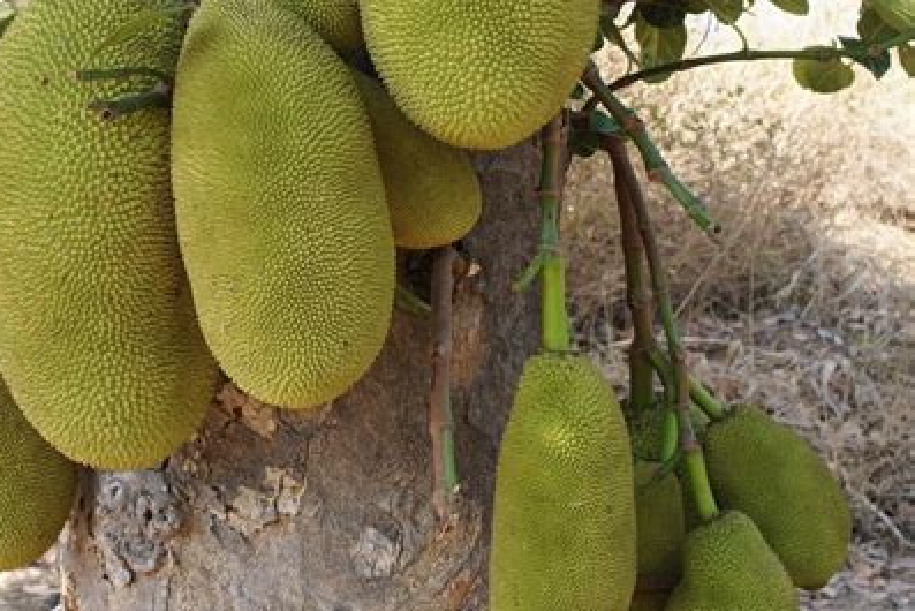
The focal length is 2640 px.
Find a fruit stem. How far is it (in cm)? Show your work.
Pixel: (667, 326)
Endpoints: (621, 137), (708, 515)
Size in the image = sqrt((708 - 621)^2 + (515 - 137)^2) = 388 px
Actual size: about 35.2 cm
Distance = focal length * actual size / size in the image = 2640 * 35.2 / 388 = 239.5 cm
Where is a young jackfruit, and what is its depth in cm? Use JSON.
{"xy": [86, 222], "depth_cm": 189.0}
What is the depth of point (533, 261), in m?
2.211
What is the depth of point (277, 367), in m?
1.812
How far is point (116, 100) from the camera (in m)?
1.912
